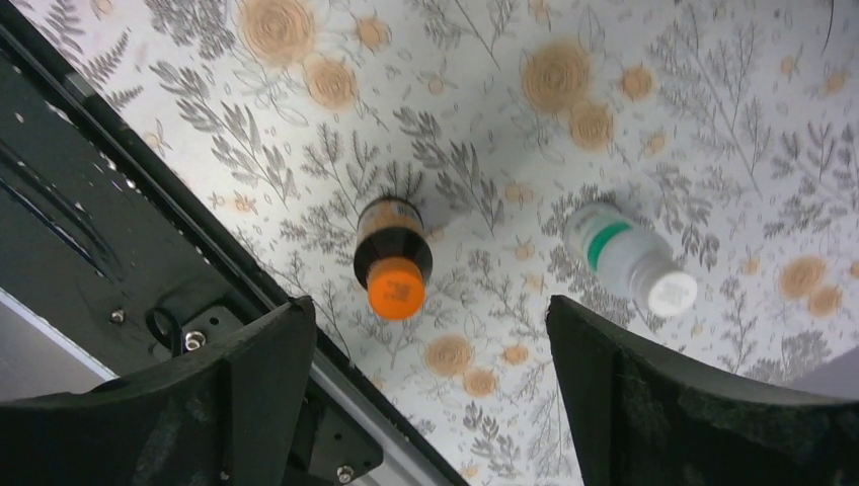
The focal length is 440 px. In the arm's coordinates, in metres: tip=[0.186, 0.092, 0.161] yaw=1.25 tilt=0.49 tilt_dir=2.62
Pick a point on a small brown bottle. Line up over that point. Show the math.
Small brown bottle: pixel (392, 258)
Spot straight below the gripper: (408, 185)
Error right in the picture ≈ -0.013 m
Error up in the picture ≈ -0.017 m
Picture right, in the arm's axes = (cos(yaw), sin(yaw)) = (cos(1.25), sin(1.25)) = (0.315, 0.949)
Picture up, in the arm's axes = (-sin(yaw), cos(yaw)) = (-0.949, 0.315)
Move = error right × picture right + error up × picture up = -0.013 × (0.315, 0.949) + (-0.017) × (-0.949, 0.315) = (0.012, -0.018) m
New position = tip + move = (0.186, 0.092) + (0.012, -0.018) = (0.198, 0.074) m
Distance to move = √(0.012² + (-0.018)²) = 0.022 m
Lined up before the move (within 0.02 m)? 0.022 ≥ 0.02, so no
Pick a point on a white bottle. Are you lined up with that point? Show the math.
White bottle: pixel (624, 253)
Spot straight below the gripper: (408, 185)
Error right in the picture ≈ 0.121 m
Error up in the picture ≈ -0.029 m
Picture right, in the arm's axes = (cos(yaw), sin(yaw)) = (cos(1.25), sin(1.25)) = (0.315, 0.949)
Picture up, in the arm's axes = (-sin(yaw), cos(yaw)) = (-0.949, 0.315)
Move = error right × picture right + error up × picture up = 0.121 × (0.315, 0.949) + (-0.029) × (-0.949, 0.315) = (0.066, 0.106) m
New position = tip + move = (0.186, 0.092) + (0.066, 0.106) = (0.252, 0.198) m
Distance to move = √(0.066² + 0.106²) = 0.125 m
Lined up (within 0.02 m)? 0.125 ≥ 0.02, so no
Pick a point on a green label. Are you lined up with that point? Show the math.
Green label: pixel (616, 228)
Spot straight below the gripper: (408, 185)
Error right in the picture ≈ 0.126 m
Error up in the picture ≈ -0.021 m
Picture right, in the arm's axes = (cos(yaw), sin(yaw)) = (cos(1.25), sin(1.25)) = (0.315, 0.949)
Picture up, in the arm's axes = (-sin(yaw), cos(yaw)) = (-0.949, 0.315)
Move = error right × picture right + error up × picture up = 0.126 × (0.315, 0.949) + (-0.021) × (-0.949, 0.315) = (0.060, 0.113) m
New position = tip + move = (0.186, 0.092) + (0.060, 0.113) = (0.246, 0.205) m
Distance to move = √(0.060² + 0.113²) = 0.128 m
Lined up (within 0.02 m)? 0.128 ≥ 0.02, so no
